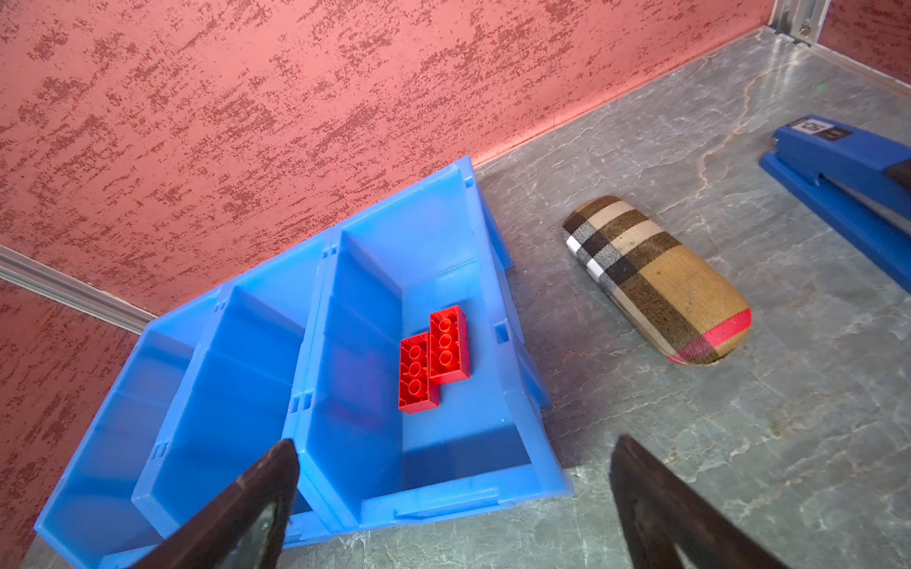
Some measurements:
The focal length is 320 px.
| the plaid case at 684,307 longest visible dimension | 15.2 centimetres |
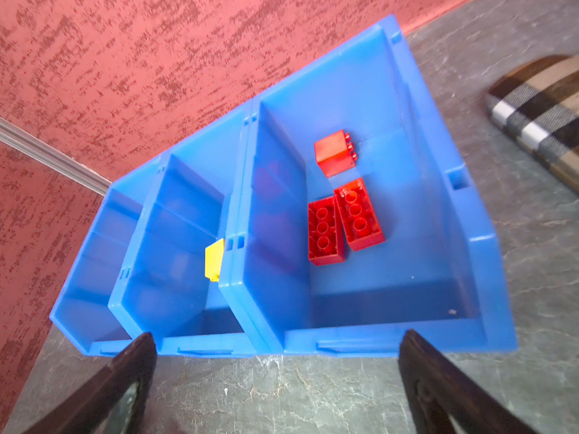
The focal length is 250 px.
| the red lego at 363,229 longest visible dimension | 6.7 centimetres |
